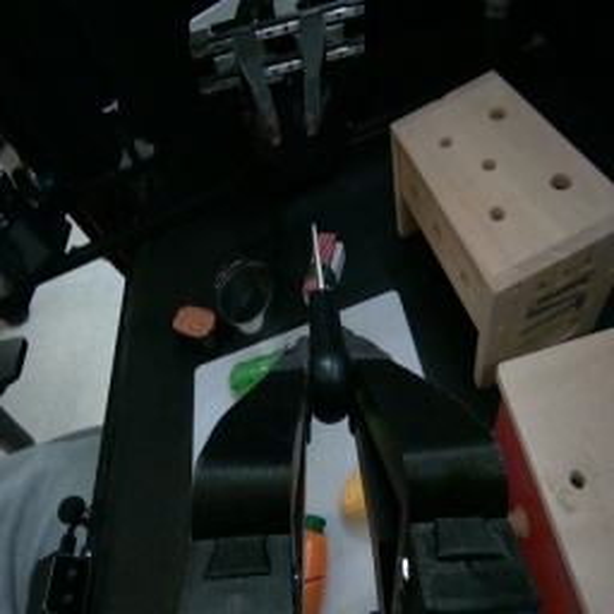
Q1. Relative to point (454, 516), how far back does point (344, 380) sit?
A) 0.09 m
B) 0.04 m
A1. B)

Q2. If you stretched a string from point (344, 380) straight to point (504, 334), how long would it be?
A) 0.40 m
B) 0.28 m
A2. B)

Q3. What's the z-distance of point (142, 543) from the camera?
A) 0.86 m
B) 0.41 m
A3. B)

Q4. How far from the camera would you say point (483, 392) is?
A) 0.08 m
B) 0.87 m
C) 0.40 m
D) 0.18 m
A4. C)

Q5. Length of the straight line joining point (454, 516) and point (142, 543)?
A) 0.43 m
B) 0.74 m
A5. A)

